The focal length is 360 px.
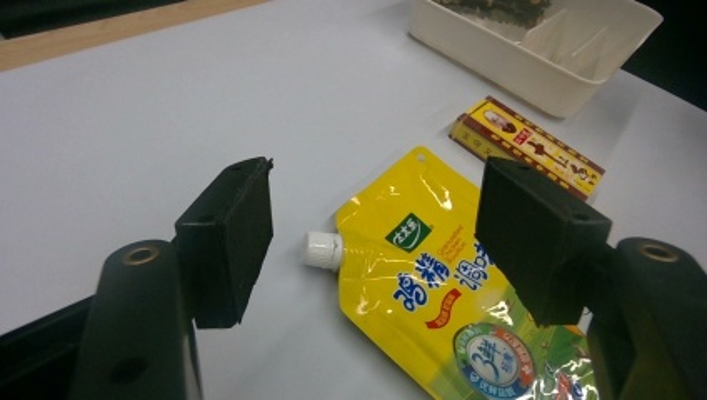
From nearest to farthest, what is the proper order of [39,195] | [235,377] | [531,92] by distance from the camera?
[235,377] < [39,195] < [531,92]

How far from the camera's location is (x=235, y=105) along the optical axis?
0.982ft

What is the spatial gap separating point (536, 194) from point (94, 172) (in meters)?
0.260

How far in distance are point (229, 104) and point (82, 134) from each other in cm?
10.4

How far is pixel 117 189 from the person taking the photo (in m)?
0.228

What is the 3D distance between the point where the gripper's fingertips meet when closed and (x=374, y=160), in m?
0.186

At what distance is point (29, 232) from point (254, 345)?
0.142m

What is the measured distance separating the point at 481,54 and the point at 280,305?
1.096ft

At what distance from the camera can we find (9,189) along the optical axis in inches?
8.40

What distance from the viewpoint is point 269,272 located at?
0.214m

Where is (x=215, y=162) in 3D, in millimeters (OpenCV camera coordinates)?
(-98, -27, 258)

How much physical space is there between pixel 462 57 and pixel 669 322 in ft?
1.328

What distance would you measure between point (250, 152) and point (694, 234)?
1.256 feet

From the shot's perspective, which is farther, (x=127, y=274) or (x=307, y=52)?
(x=307, y=52)

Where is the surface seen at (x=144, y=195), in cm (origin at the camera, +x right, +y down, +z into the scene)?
(-13.3, -0.3, 22.9)

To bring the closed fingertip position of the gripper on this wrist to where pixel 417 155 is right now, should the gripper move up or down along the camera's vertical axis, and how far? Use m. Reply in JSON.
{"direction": "up", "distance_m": 0.031}

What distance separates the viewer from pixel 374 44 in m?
0.411

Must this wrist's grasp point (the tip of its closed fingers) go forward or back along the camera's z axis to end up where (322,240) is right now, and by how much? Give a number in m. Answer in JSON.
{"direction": "forward", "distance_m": 0.097}

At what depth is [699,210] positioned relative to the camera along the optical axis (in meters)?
0.336

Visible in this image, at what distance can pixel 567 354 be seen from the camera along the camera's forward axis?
0.191 m

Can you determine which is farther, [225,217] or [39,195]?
[39,195]

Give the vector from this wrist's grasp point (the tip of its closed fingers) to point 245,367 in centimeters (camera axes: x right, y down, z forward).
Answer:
(-5.8, 8.8, 7.1)

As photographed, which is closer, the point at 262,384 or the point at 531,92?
the point at 262,384

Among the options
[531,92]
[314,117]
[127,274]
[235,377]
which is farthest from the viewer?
[531,92]

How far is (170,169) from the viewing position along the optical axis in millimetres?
246

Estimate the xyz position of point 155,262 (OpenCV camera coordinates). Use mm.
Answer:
(-36, 11, 66)

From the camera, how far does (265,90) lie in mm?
319
